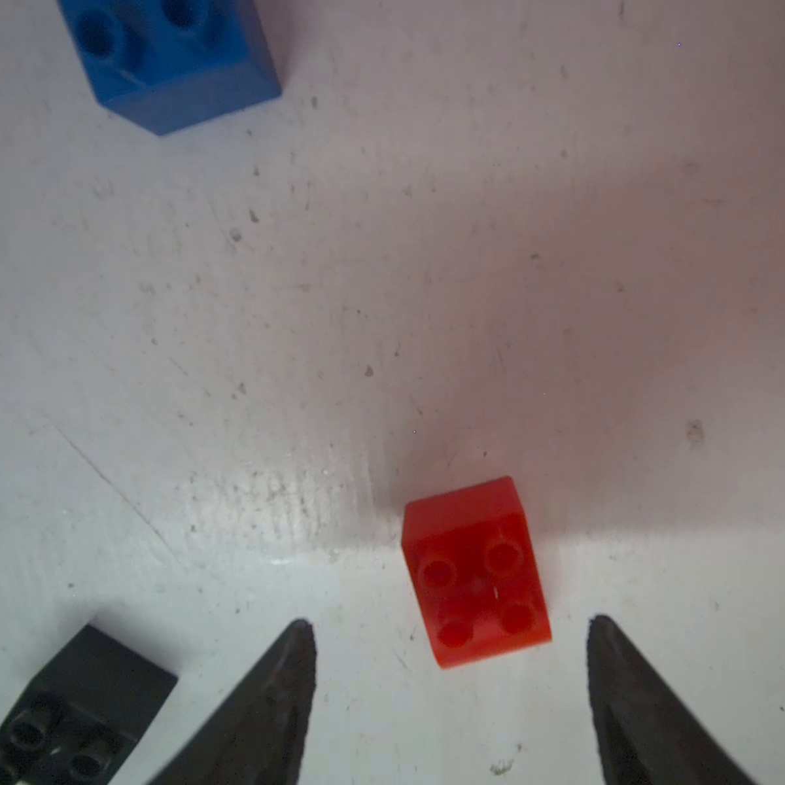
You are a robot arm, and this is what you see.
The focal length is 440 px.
Q1. If the loose red brick near (473,571) and the blue brick near (173,61) swapped places, on which side of the loose red brick near (473,571) would the blue brick near (173,61) then be in the image, left or right?
A1. right

Q2. If the picture were mirrored top-to-bottom, would the blue brick near (173,61) then sit nearer the bottom edge than the black brick near (78,707)?
A2. yes

Q3. True or false: from the camera, it is false that the loose red brick near (473,571) is left of the blue brick near (173,61)?
A3. true

Q4. Using top-left origin pixel coordinates, which of the loose red brick near (473,571) or the black brick near (78,707) has the maximum vertical coordinate?
A4. the black brick

Q5. If the black brick near (78,707) were nudged toward the picture's centre line, which way would it travel, right or left?
A5. right

